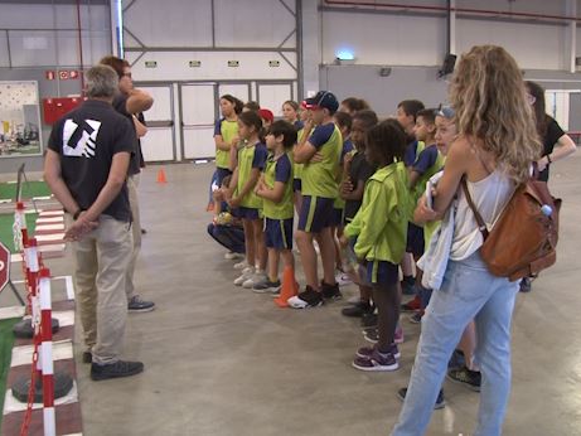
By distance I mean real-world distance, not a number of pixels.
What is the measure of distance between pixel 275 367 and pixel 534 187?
6.43ft

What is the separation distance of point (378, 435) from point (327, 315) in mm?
1675

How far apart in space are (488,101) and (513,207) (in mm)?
377

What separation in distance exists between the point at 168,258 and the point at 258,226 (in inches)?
56.8

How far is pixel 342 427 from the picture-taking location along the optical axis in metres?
2.90

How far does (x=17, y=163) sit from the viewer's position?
1555cm

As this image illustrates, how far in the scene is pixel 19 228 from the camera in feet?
14.5

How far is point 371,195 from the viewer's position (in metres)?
3.35

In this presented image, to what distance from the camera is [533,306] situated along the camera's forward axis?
14.9 ft

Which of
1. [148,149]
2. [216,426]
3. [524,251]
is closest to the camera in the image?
[524,251]

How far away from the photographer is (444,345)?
230 cm

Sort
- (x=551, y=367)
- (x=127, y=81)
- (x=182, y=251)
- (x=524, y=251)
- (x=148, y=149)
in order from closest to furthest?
(x=524, y=251), (x=551, y=367), (x=127, y=81), (x=182, y=251), (x=148, y=149)

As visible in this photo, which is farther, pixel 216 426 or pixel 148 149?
pixel 148 149

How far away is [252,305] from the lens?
4.75 meters

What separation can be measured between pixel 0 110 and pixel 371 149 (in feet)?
46.7

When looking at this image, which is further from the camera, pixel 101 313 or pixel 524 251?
pixel 101 313

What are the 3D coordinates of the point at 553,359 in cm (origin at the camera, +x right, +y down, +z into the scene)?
(155, 84, 362)

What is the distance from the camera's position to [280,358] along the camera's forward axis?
12.3 feet

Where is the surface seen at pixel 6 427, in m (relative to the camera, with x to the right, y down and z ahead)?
(-1.32, 0.98, 2.99)

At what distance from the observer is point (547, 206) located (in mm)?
2214

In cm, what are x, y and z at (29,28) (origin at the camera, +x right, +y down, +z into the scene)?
(-630, -459, 1549)

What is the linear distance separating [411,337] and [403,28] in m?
16.2

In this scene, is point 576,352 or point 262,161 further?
point 262,161
